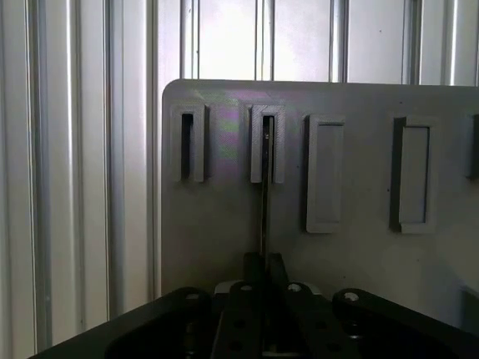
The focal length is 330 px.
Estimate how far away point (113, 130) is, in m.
0.17
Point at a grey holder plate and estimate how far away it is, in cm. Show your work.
Location: (378, 212)
Edge pixels: (331, 292), (337, 84)
Apparent size = √((337 − 331)² + (292 − 84)²) = 208 px
Real size ≈ 10.8 cm
Depth = focal length × real size ÷ apparent size = 330 × 10.8 ÷ 208 = 17.1 cm
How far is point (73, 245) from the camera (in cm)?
17.5
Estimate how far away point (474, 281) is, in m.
0.17
